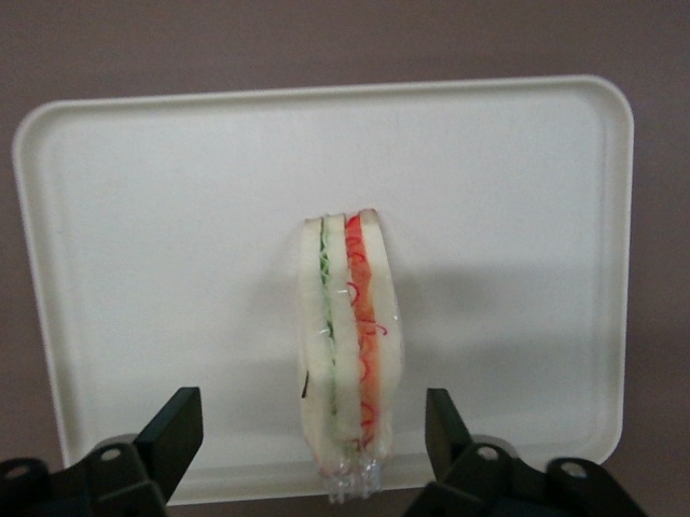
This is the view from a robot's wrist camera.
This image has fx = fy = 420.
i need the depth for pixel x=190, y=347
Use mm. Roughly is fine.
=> 276
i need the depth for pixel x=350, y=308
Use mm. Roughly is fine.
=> 217
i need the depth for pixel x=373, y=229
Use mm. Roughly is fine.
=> 259
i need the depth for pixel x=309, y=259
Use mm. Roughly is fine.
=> 249
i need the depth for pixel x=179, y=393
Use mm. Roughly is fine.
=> 142
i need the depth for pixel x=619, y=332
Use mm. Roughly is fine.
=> 288
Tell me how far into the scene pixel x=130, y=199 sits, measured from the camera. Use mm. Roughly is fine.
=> 261
